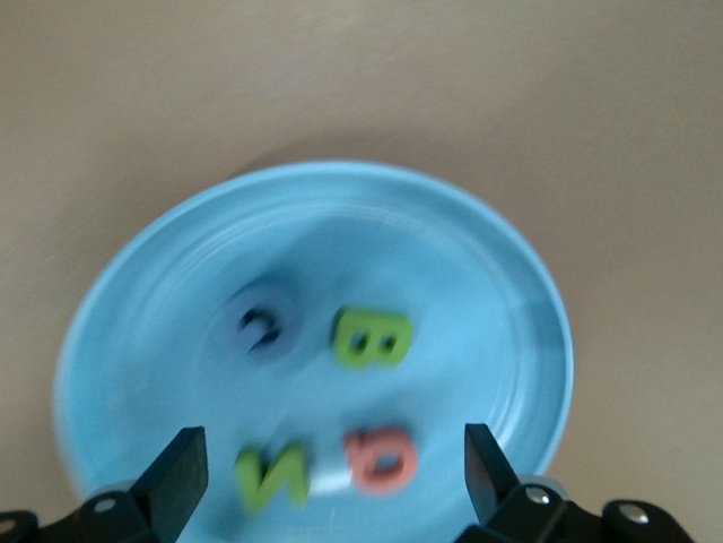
Distance of the spot at x=294, y=233 from the lens, in millimetres?
roughly 165 millimetres
What distance separates the round blue plate near x=476, y=238 from the camera, in millimetres?
roughly 165 millimetres
does the spot at x=62, y=125 sit further than 220 millimetres away from the lens
no
What's the distance from my viewpoint to the spot at x=211, y=102, in millimetres?
roughly 154 millimetres
whats closer to the camera the spot at x=353, y=416 or the spot at x=144, y=126
the spot at x=144, y=126
Compute the depth of the spot at x=357, y=157 in camera coordinates. Report lengths in millimetres.
roughly 166 millimetres
Can you tell if the spot at x=298, y=294 is more than 100 millimetres away from the camera?
yes
